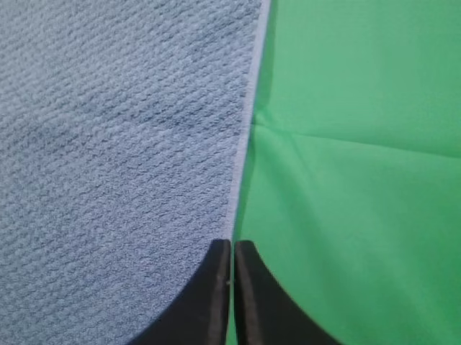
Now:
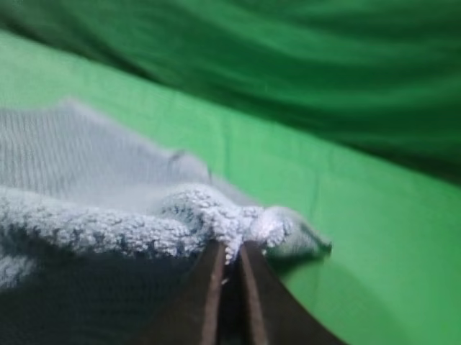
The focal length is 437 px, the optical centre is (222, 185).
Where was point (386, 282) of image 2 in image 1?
out of view
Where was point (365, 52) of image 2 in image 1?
out of view
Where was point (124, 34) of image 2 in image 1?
out of view
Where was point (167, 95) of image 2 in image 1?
out of view
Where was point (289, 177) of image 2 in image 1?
out of view
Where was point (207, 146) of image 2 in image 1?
out of view
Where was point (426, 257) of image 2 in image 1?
out of view
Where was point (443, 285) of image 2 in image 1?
out of view
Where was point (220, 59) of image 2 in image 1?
out of view
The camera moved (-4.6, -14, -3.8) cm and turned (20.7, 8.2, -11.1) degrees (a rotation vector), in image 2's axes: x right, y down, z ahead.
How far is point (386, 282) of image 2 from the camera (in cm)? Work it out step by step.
Same point in image 1: out of view, so can't triangulate
Depth: about 47.2 cm
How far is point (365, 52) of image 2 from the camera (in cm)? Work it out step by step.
Same point in image 1: out of view, so can't triangulate
Depth: about 47.6 cm
